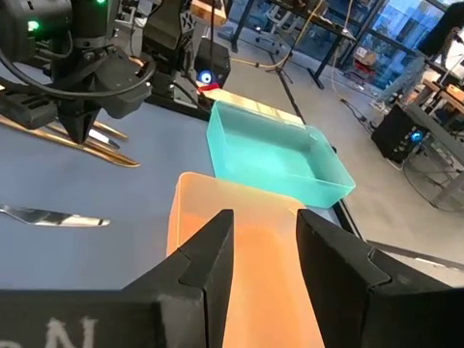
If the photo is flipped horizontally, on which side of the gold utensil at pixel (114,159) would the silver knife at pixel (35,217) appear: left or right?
Right.
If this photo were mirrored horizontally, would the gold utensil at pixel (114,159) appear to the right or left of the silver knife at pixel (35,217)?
Left.
